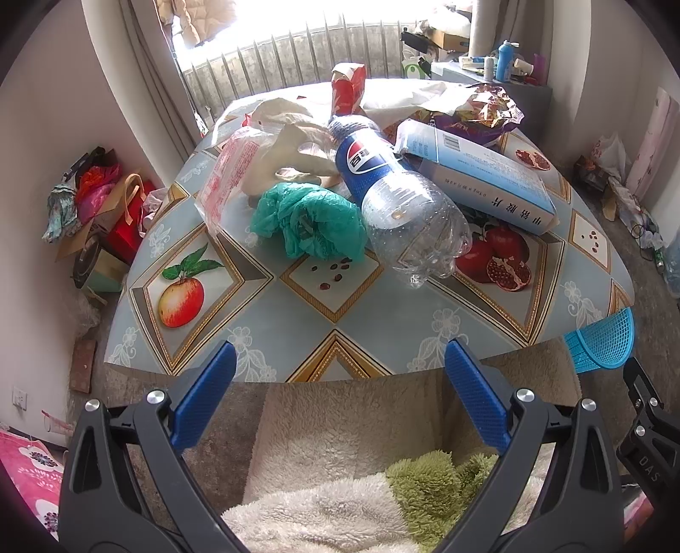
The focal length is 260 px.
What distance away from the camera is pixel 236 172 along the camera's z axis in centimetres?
23.4

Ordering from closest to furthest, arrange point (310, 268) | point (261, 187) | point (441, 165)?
point (441, 165), point (310, 268), point (261, 187)

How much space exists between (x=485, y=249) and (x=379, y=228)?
113 mm

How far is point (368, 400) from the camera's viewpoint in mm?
187

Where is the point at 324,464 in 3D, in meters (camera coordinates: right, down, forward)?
(-0.013, 0.149, 0.160)

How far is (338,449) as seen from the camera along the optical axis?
16.7 centimetres

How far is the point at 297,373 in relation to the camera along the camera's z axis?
6.97 inches

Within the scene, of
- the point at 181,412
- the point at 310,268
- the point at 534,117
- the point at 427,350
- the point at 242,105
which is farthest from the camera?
the point at 534,117

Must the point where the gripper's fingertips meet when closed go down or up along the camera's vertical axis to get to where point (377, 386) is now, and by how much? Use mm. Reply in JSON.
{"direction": "down", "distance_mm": 56}

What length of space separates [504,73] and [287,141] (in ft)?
3.469

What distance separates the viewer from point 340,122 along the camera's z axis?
252 mm

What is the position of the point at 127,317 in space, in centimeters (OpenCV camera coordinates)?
(-24.0, 5.3, 21.5)

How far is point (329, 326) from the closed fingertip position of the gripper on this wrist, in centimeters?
6.4

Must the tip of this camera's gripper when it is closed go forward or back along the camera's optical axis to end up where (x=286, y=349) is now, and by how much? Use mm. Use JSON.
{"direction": "forward", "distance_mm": 57}

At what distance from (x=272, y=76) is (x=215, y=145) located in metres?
2.047

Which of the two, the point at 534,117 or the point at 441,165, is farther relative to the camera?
the point at 534,117

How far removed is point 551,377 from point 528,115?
4.172ft

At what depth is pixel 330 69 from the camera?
1.794 metres

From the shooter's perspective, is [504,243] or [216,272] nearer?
[504,243]

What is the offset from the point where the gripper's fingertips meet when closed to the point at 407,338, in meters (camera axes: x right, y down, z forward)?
(0.047, 0.014, 0.049)

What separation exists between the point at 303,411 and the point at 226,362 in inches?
4.42

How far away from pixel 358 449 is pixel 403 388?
0.062 metres

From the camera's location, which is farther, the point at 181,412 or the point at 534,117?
the point at 534,117

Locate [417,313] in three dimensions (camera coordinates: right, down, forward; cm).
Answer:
(5.7, 3.2, 18.9)

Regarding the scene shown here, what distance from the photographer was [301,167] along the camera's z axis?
0.878 feet

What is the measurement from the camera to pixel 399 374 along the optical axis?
16.7 centimetres

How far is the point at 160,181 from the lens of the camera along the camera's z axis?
3.229ft
